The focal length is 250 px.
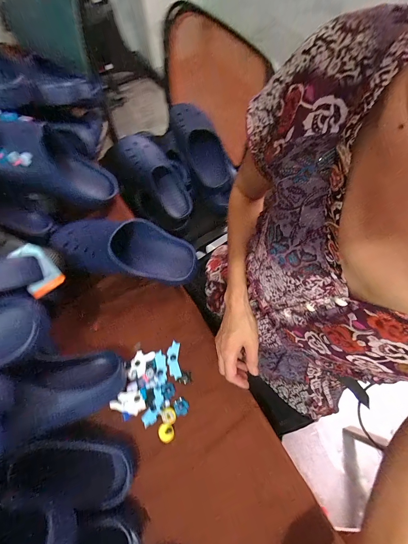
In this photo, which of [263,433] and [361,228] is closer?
[361,228]

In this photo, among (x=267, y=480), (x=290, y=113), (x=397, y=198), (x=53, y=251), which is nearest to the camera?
(x=397, y=198)

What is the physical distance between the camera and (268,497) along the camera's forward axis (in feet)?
1.29

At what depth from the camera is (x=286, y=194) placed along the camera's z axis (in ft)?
0.79

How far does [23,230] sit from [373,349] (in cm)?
58.0

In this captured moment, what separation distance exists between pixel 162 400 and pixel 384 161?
17.51 inches

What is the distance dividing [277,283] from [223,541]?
0.39m

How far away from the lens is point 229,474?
0.41 meters

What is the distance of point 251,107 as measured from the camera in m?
0.30

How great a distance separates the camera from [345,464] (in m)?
0.94

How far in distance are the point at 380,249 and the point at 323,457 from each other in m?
1.10

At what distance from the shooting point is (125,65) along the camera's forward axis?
5.825 ft

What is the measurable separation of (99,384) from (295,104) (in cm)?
43.5

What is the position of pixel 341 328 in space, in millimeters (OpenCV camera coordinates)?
(143, 59, 265)

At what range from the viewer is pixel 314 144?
213 mm

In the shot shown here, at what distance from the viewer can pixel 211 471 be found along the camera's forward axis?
41.4cm

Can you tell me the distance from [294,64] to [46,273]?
17.22 inches

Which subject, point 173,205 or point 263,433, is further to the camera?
point 173,205

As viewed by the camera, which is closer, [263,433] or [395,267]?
[395,267]

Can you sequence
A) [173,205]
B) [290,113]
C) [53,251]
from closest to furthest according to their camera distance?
[290,113], [53,251], [173,205]

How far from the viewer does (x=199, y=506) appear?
0.40 meters

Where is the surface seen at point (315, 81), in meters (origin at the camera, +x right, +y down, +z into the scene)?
(0.088, -0.151, 0.202)

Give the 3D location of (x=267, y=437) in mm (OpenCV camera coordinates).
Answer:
(105, 275, 423)
